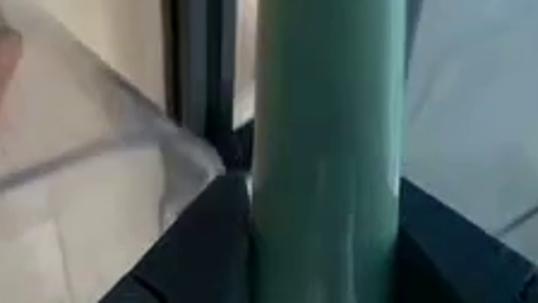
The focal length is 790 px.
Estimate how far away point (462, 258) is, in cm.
8.0
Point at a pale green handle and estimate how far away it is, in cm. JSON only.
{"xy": [325, 114], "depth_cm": 8.4}
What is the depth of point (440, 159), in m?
2.539
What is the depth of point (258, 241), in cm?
8.8
